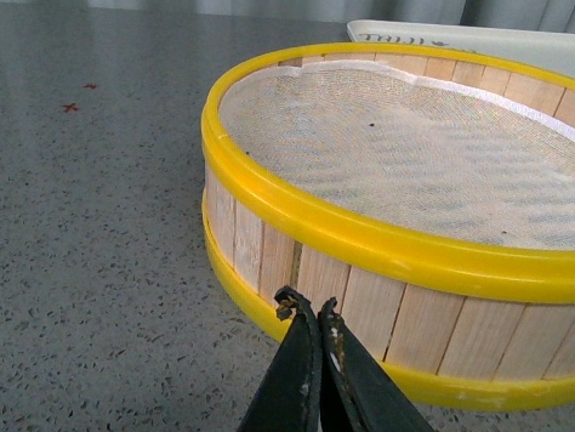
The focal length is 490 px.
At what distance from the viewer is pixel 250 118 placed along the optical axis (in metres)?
0.250

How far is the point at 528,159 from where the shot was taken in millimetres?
268

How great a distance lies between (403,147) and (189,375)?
169 millimetres

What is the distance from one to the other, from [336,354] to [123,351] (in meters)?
0.116

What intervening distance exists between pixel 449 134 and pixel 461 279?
0.173m

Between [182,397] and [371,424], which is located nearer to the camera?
[371,424]

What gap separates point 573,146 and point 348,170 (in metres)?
0.123

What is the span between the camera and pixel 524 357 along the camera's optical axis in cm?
15.2

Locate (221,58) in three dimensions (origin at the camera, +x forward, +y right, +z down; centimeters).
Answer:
(49.6, -6.8, -16.1)

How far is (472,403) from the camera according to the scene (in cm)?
16.2

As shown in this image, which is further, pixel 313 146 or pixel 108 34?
pixel 108 34

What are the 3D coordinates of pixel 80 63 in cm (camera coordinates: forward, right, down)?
(45.0, -19.6, -14.4)

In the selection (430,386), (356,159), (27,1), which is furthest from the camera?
(27,1)

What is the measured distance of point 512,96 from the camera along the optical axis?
0.968ft

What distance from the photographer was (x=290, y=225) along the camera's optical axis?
15.2 centimetres

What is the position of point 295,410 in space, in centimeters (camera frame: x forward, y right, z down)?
(6.9, 0.1, 2.8)

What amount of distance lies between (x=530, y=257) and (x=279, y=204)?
0.072 m

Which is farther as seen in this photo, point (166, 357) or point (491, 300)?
point (166, 357)

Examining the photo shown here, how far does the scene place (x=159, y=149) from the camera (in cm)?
31.1

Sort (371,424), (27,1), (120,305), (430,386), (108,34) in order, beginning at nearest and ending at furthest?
1. (371,424)
2. (430,386)
3. (120,305)
4. (108,34)
5. (27,1)

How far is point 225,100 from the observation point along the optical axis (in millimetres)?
223

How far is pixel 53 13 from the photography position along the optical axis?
24.37 inches

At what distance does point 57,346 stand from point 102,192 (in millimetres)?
112
